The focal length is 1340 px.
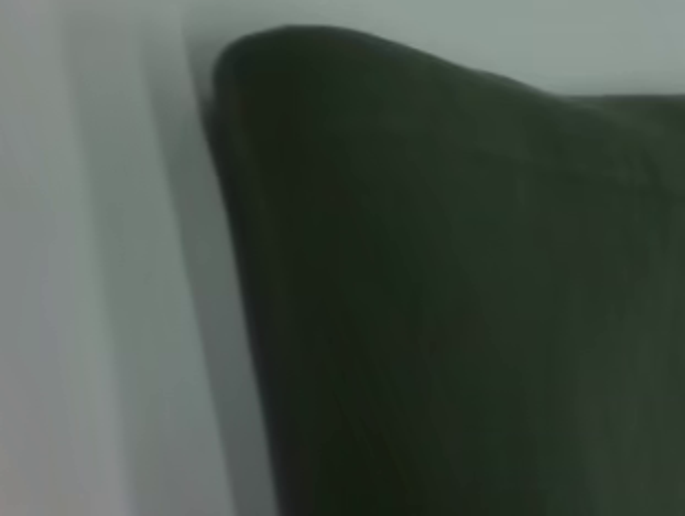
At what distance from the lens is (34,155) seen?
19.2 centimetres

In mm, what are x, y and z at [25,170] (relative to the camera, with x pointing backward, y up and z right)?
(-190, 12, -45)

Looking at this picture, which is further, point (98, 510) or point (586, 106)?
point (586, 106)

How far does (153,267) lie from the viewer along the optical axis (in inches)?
8.06

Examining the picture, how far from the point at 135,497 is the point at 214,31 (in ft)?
0.28

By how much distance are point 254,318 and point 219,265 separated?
1.4 centimetres

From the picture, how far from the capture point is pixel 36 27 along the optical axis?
199mm

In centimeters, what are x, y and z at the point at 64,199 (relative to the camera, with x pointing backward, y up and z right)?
(-19.5, 0.9, -4.1)

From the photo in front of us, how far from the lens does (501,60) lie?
1.023ft

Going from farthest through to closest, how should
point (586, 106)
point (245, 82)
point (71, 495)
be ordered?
point (586, 106) > point (245, 82) > point (71, 495)

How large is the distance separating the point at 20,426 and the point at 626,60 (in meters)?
0.24

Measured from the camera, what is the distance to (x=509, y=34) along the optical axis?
12.60 inches

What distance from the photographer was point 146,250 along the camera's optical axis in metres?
0.20

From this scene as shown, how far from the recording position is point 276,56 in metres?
0.23

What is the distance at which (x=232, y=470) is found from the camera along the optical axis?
0.21m

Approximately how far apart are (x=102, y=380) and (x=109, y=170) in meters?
0.03
